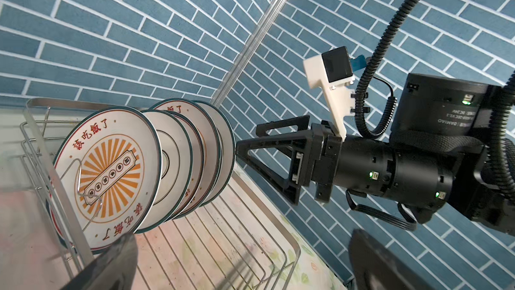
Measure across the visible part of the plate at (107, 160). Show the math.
True size: about 17.4 cm
Opposite edges: (89, 115), (138, 224)
Apparent size = sqrt((138 - 89)^2 + (224 - 115)^2) = 120 px
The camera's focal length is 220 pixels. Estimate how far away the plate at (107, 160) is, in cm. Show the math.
Distance = focal length * true size / apparent size = 220 * 17.4 / 120 = 31.9 cm
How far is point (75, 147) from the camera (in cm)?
32.8
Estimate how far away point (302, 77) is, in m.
0.760
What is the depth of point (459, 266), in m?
0.555
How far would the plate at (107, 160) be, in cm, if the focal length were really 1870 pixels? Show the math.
Distance = focal length * true size / apparent size = 1870 * 17.4 / 120 = 271.1 cm
